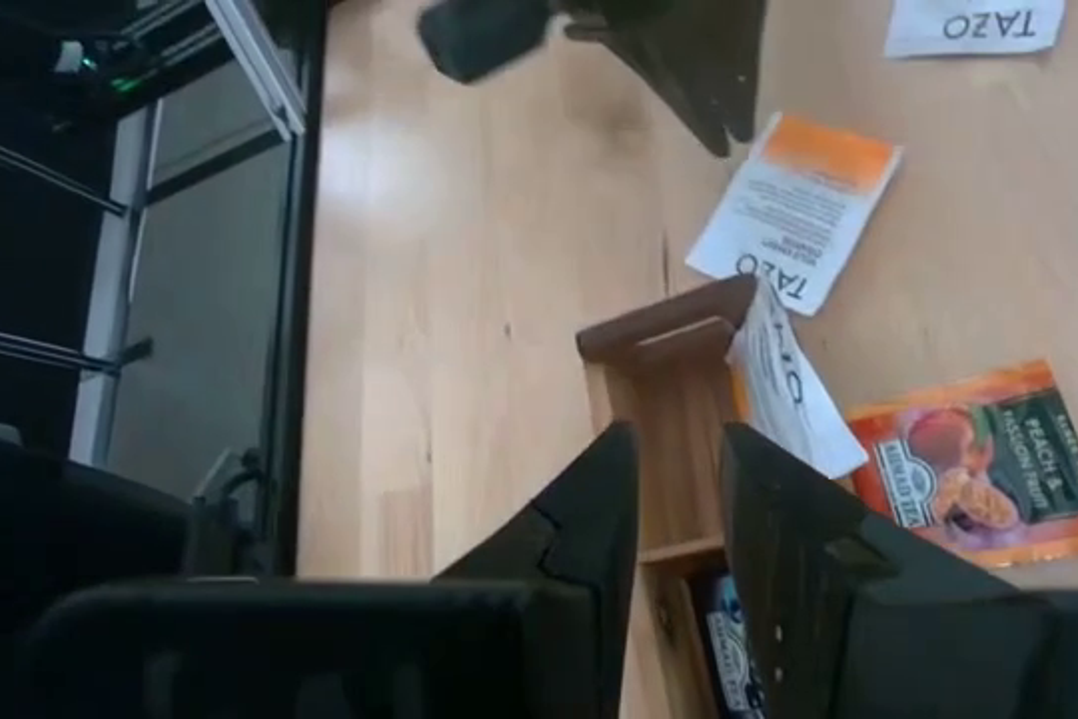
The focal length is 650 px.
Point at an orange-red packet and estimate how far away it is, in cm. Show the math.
Location: (991, 460)
Edges: (952, 386), (1000, 565)
Size in pixels = sqrt((1000 - 952)^2 + (565 - 386)^2) = 185 px
Physical size ≈ 6.4 cm
Depth = focal length * physical size / size in pixels = 650 * 6.4 / 185 = 22.5 cm
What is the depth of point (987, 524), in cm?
22.3
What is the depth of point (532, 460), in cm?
30.6
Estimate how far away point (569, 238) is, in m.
0.333
